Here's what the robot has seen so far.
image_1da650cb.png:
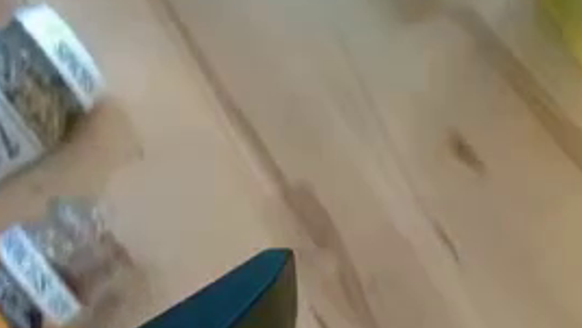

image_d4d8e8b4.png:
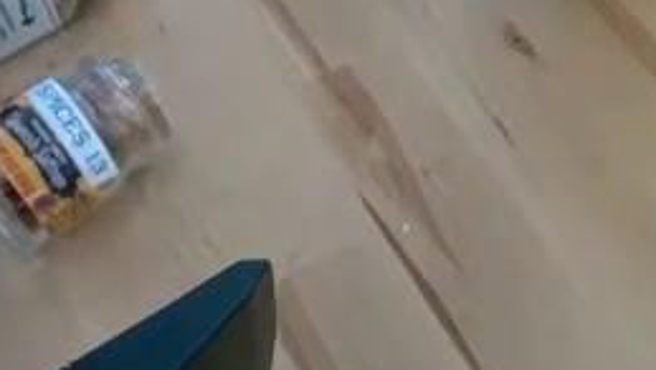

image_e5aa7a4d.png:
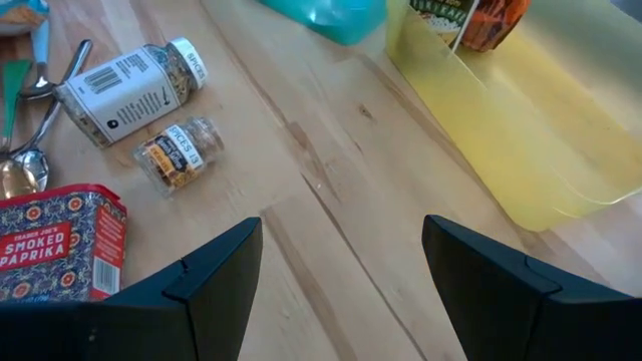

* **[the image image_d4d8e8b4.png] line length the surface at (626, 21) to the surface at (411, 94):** 0.091 meters
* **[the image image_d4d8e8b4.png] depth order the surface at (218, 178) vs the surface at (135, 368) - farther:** the surface at (218, 178)
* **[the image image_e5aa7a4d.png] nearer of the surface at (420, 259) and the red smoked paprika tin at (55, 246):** the red smoked paprika tin at (55, 246)
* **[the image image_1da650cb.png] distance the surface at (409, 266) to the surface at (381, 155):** 0.050 meters
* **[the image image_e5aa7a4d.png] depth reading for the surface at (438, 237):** 0.104 meters
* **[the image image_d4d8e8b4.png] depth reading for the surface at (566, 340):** 0.241 meters
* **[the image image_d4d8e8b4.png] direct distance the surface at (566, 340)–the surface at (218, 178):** 0.121 meters
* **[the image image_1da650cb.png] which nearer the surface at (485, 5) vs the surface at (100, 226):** the surface at (100, 226)
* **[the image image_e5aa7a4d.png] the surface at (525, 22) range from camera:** 0.385 meters
